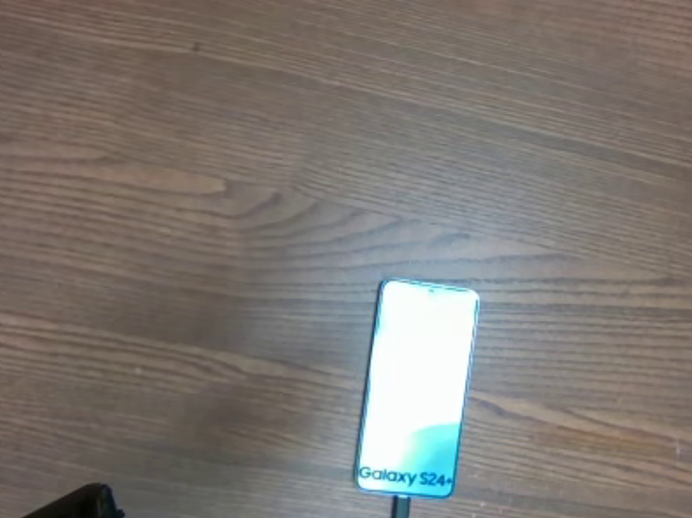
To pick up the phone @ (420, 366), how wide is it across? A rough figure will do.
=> Approx. 7 cm
